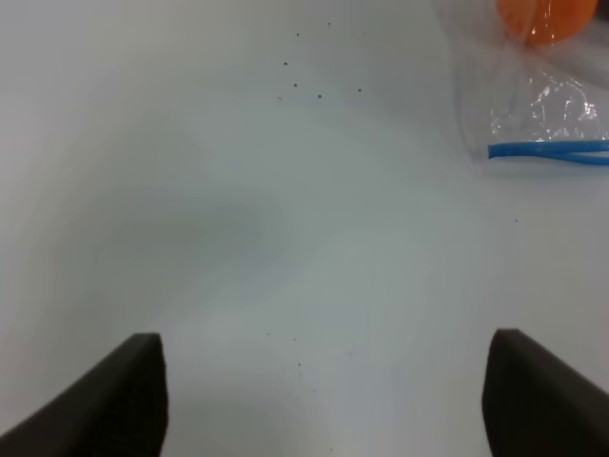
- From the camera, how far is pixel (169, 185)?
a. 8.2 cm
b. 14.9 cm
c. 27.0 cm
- c. 27.0 cm
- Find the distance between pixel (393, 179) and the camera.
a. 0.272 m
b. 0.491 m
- a. 0.272 m
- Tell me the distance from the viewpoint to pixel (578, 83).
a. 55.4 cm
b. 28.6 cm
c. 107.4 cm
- b. 28.6 cm
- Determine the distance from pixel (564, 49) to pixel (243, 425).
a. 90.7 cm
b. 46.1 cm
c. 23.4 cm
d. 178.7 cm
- c. 23.4 cm
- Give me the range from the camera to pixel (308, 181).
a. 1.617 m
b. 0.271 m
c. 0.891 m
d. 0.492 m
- b. 0.271 m
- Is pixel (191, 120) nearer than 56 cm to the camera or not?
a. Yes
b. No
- a. Yes
